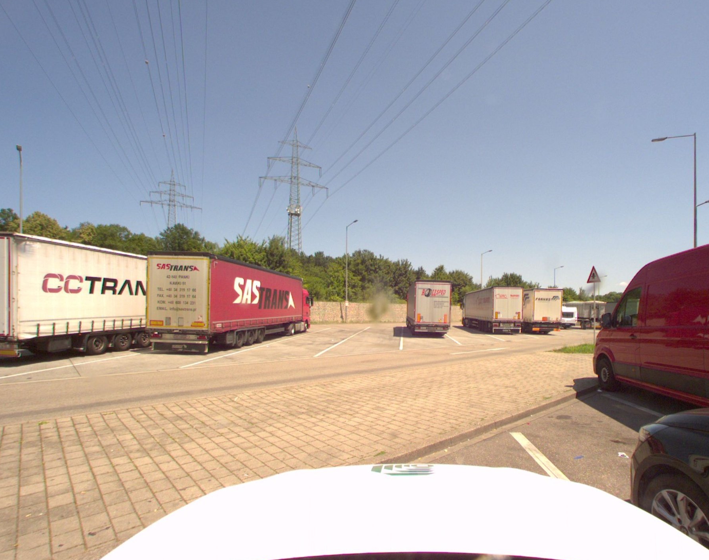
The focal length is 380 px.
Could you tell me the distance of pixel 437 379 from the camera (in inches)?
327

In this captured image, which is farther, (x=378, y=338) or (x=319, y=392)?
(x=378, y=338)

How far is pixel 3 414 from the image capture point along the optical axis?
259 inches

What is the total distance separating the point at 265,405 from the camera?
6.17 meters

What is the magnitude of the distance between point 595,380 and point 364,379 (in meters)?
5.20

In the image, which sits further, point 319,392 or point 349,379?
point 349,379

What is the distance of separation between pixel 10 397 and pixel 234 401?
16.9ft

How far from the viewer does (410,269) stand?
208ft

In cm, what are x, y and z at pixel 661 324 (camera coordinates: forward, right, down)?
(557, 490, 67)

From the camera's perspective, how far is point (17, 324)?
12770 mm

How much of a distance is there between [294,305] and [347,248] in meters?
23.2

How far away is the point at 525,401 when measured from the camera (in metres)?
6.07

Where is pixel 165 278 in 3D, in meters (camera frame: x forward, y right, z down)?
(16.11, -7.27, 0.00)

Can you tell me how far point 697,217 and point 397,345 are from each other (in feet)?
63.4

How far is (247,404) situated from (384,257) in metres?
56.5

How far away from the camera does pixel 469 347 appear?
1864 cm

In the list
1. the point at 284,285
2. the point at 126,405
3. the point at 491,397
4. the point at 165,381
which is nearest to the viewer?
the point at 491,397

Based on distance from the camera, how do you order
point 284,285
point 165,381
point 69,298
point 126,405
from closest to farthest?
point 126,405
point 165,381
point 69,298
point 284,285

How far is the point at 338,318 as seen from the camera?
48.6 m

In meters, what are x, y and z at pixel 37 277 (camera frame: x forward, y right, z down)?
(13.42, -9.88, 0.00)

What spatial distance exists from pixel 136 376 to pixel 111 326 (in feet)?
21.1

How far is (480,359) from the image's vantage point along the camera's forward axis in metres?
11.8

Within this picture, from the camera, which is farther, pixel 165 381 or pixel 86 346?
pixel 86 346
